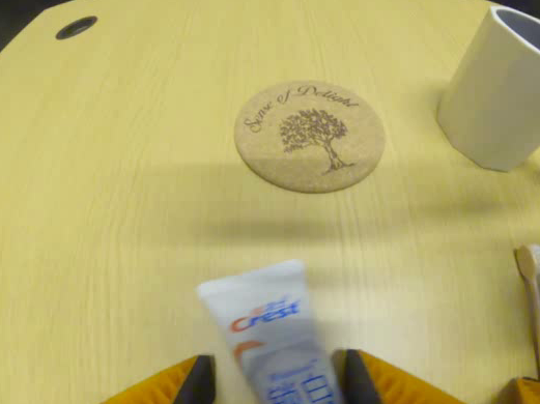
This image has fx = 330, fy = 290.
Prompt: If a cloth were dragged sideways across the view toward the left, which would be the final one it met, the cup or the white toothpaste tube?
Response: the white toothpaste tube

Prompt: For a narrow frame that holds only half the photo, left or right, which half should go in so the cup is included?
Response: right

